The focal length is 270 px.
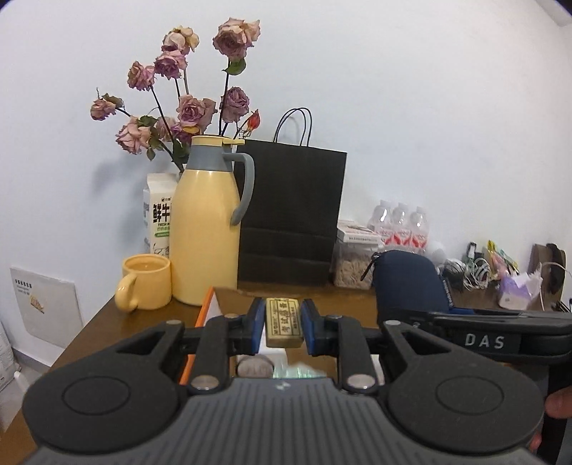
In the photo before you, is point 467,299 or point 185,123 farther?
point 467,299

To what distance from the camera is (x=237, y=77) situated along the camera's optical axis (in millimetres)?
616

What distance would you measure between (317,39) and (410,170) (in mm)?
473

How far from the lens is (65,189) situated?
0.637 m

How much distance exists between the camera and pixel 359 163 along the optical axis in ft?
2.316

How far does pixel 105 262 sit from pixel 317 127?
756mm

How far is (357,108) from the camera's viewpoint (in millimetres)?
664

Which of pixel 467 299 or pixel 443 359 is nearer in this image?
pixel 443 359

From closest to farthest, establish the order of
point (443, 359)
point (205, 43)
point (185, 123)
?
1. point (443, 359)
2. point (185, 123)
3. point (205, 43)

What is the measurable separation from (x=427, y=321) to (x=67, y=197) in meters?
0.955

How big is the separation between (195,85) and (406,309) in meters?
0.720

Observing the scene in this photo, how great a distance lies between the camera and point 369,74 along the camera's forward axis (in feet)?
2.092

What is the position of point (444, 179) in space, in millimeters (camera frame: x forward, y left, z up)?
(736, -518, 192)

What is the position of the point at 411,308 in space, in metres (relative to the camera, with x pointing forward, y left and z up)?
(0.173, -0.092, -0.050)

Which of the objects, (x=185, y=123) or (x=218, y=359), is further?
(x=185, y=123)

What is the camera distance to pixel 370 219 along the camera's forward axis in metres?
0.749

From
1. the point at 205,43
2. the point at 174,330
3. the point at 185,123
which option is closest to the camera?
the point at 174,330

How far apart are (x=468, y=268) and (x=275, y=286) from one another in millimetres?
657

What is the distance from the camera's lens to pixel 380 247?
0.621 meters

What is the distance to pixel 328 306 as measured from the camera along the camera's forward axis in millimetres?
444

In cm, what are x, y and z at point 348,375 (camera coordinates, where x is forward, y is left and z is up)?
(6.2, -1.7, -3.6)

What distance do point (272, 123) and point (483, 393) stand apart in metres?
0.708

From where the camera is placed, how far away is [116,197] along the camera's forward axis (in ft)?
2.188
